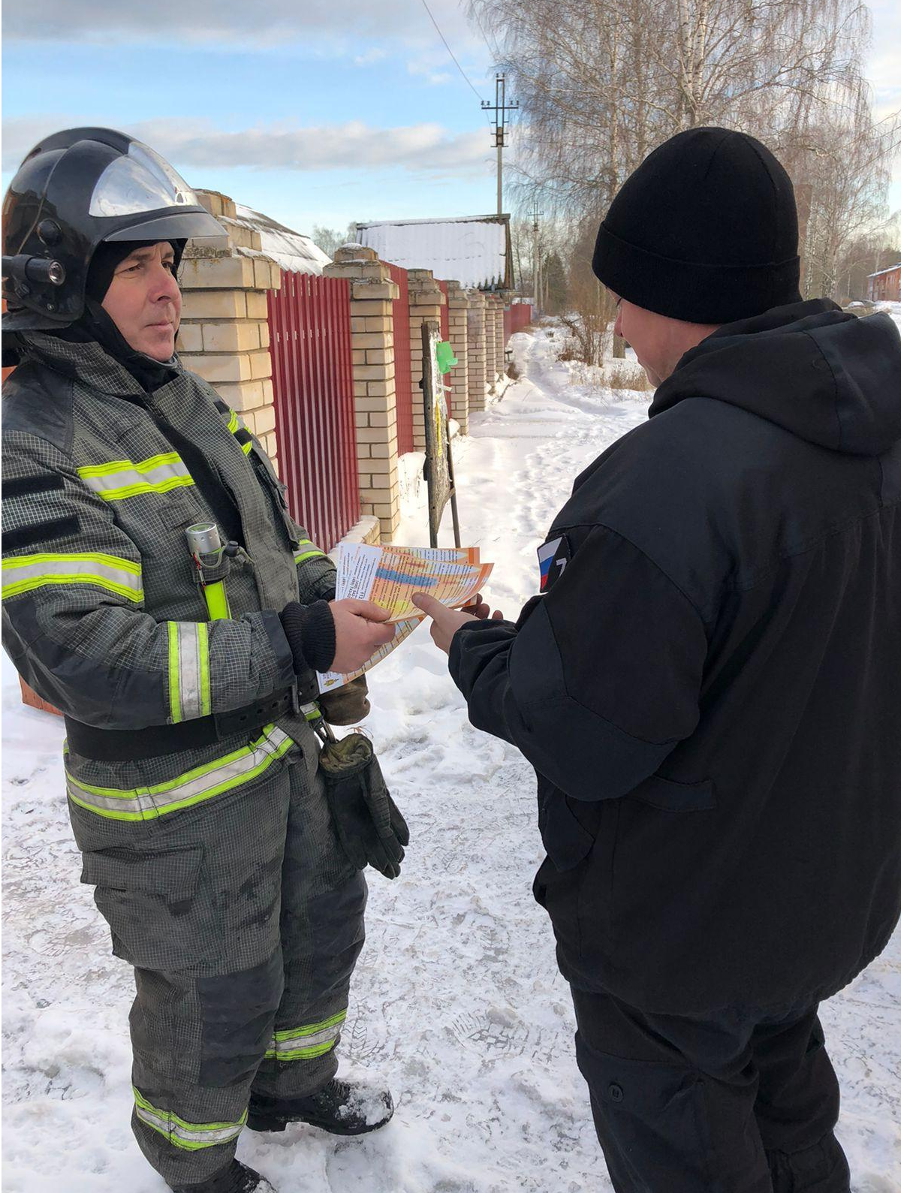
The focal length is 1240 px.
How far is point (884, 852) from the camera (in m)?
2.05
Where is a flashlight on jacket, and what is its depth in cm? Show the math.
Pixel: (209, 562)
Edges: (200, 522), (220, 621)
Apparent size = sqrt((220 - 200)^2 + (621 - 522)^2) = 101 px
Actual size: about 17.3 cm
Depth = focal length * actual size / apparent size = 1240 * 17.3 / 101 = 212.4 cm
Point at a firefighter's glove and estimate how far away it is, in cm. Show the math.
Pixel: (363, 805)
Edges: (339, 741), (389, 877)
Apparent size = sqrt((389 - 339)^2 + (877 - 741)^2) = 145 px
Actual size: about 29.7 cm
Depth = focal length * actual size / apparent size = 1240 * 29.7 / 145 = 254.0 cm
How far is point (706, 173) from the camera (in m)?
1.95
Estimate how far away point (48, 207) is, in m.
2.09
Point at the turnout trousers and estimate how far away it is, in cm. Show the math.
Pixel: (227, 949)
Edges: (206, 1178), (252, 745)
Apparent size = sqrt((252 - 206)^2 + (1178 - 745)^2) = 435 px
Actual size: about 80.9 cm
Depth = focal length * actual size / apparent size = 1240 * 80.9 / 435 = 230.6 cm
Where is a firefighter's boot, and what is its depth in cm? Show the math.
Pixel: (325, 1108)
Edges: (247, 1113), (393, 1105)
Apparent size = sqrt((393 - 247)^2 + (1113 - 1105)^2) = 146 px
Actual size: about 31.2 cm
Depth = focal length * actual size / apparent size = 1240 * 31.2 / 146 = 265.0 cm
